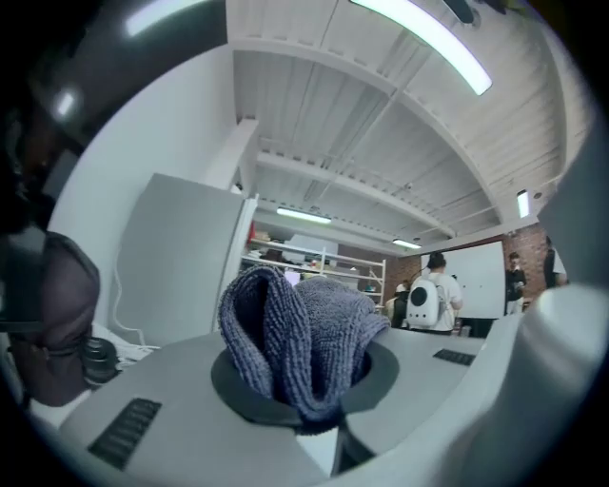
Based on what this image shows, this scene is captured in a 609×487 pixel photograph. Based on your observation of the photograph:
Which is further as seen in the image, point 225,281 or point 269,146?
point 269,146

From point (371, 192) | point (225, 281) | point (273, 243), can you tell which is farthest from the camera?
point (273, 243)

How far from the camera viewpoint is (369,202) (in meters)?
2.951

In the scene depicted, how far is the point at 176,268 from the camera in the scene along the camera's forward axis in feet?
1.539

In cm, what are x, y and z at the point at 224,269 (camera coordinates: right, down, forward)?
(-33.2, 11.6, 55.3)

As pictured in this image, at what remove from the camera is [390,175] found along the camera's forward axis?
2.087m

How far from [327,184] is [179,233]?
2180 millimetres

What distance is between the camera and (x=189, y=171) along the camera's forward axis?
85.3 cm

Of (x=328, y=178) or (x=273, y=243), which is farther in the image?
(x=273, y=243)

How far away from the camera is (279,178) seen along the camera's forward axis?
104.49 inches

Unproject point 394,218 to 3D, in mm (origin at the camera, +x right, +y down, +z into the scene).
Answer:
(2399, -628, 3392)

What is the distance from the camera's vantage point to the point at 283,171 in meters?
2.455

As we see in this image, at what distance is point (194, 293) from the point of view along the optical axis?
485 millimetres

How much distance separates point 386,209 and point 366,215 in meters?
0.554

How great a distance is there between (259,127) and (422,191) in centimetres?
301.7

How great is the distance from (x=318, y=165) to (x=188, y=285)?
2.377 m

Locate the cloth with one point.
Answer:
[300,338]

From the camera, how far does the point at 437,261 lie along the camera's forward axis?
3.960ft
